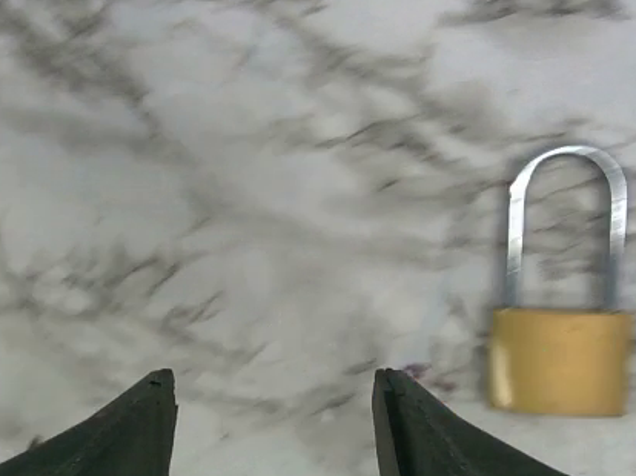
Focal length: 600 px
The distance from the fingertips to the brass padlock at pixel <558, 363> is 15.2 cm.
